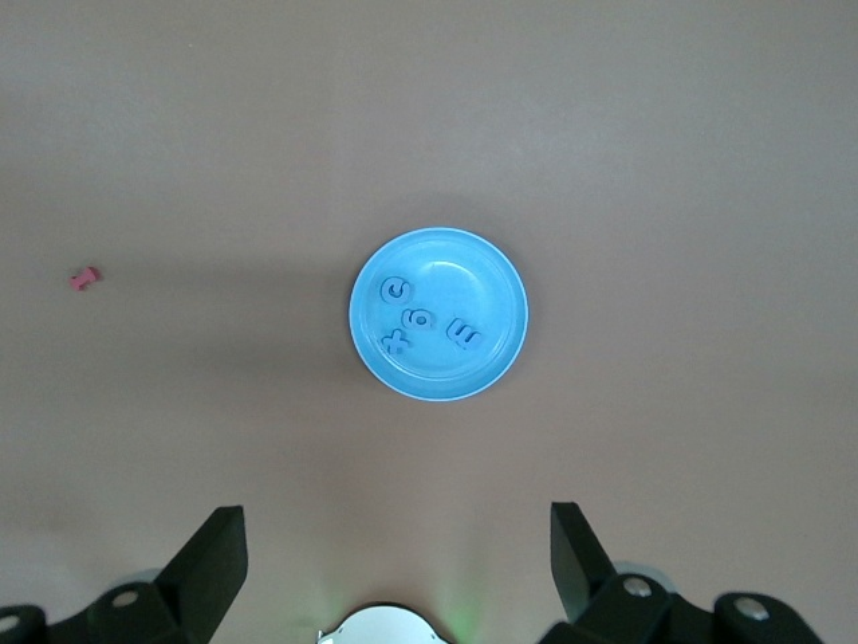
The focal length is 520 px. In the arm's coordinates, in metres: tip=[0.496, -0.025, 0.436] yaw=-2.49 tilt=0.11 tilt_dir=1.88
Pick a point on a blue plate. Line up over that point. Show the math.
Blue plate: pixel (439, 298)
Spot straight below the gripper: (433, 291)
Error right in the picture ≈ 0.006 m
Error up in the picture ≈ -0.008 m
Picture right, in the arm's axes = (cos(yaw), sin(yaw)) = (cos(-2.49), sin(-2.49)) = (-0.795, -0.606)
Picture up, in the arm's axes = (-sin(yaw), cos(yaw)) = (0.606, -0.795)
Move = error right * picture right + error up * picture up = 0.006 * (-0.795, -0.606) + (-0.008) * (0.606, -0.795) = (-0.010, 0.003) m
Target = tip + move = (0.496, -0.025) + (-0.010, 0.003) = (0.486, -0.022) m
Length of the move = sqrt((-0.010)^2 + 0.003^2) = 0.010 m
Lined up to begin with (within 0.02 m)? 0.010 < 0.02, so yes
